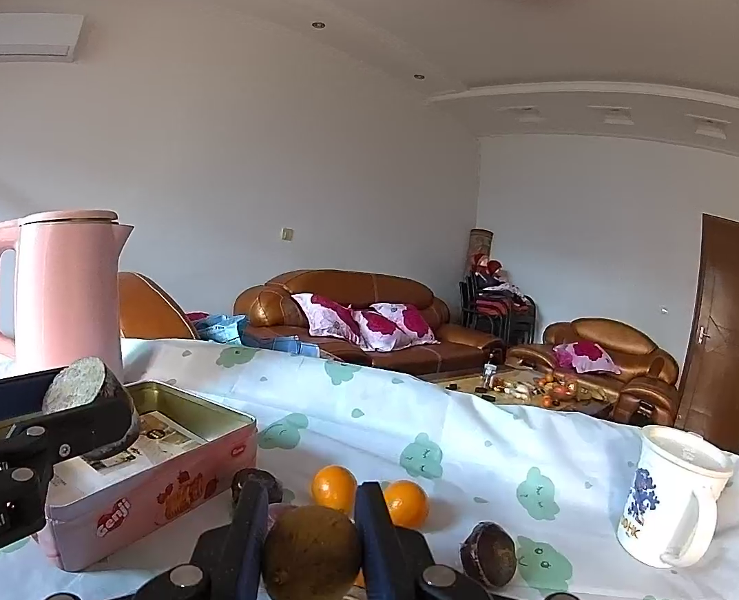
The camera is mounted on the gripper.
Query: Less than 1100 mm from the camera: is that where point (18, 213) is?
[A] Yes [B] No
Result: B
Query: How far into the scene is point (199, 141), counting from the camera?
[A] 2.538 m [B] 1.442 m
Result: A
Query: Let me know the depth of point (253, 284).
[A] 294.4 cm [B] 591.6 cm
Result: A
